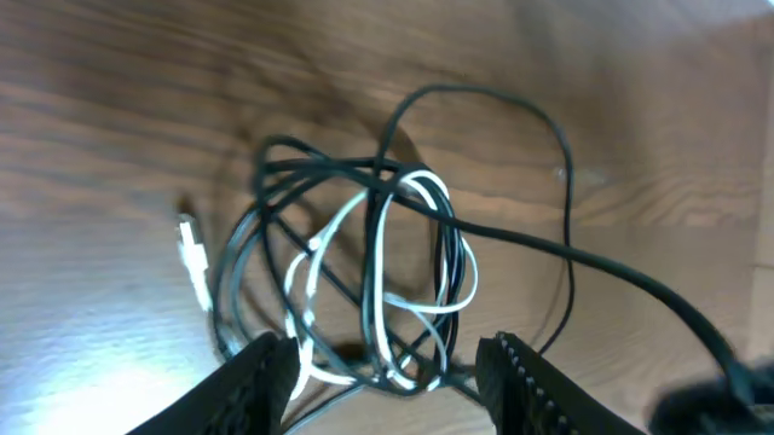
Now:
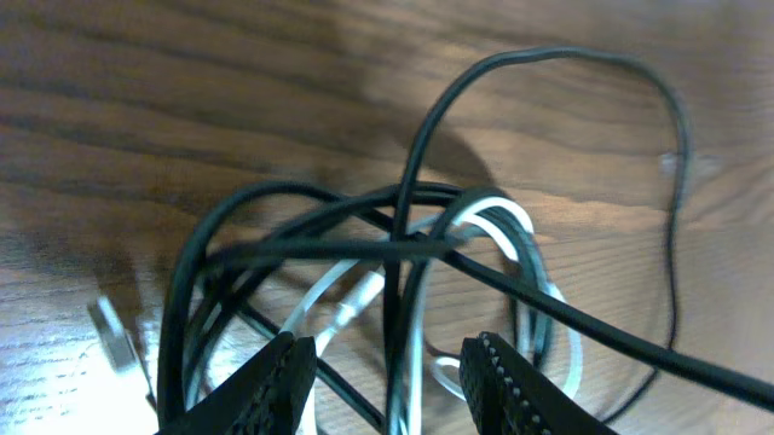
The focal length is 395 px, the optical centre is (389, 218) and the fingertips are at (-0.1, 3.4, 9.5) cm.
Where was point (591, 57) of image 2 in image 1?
[497, 95]
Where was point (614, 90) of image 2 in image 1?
[511, 121]
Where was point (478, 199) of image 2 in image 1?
[414, 170]
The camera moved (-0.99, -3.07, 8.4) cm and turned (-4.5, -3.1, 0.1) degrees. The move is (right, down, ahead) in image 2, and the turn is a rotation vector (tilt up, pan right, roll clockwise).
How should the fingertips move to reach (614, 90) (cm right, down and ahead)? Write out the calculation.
In image 1: (511, 121)
Lens distortion: small
Corrected for the turn = (511, 121) rotated by (4.5, 3.1, -0.1) degrees = (538, 85)
Disparity in x = 538 - 614 = -76 px
Pixels from centre = 538 - 389 = 149 px
Depth = (focal length × move right - pixels from centre × move ahead) / disparity = (395 × (-0.99) - 149 × 8.4) / (-76) = (-391.05 - 1251.6) / (-76) = -1642.65 / (-76) = 21.6 cm
Right of the camera ≈ 12.5 cm
Down from the camera ≈ -7.1 cm
Offset = (right, down, depth) - fingertips = (12.5, -7.1, 21.6) - (-0.1, 3.4, 9.5) = (12.6, -10.5, 12.1) cm
Between the fingers? no
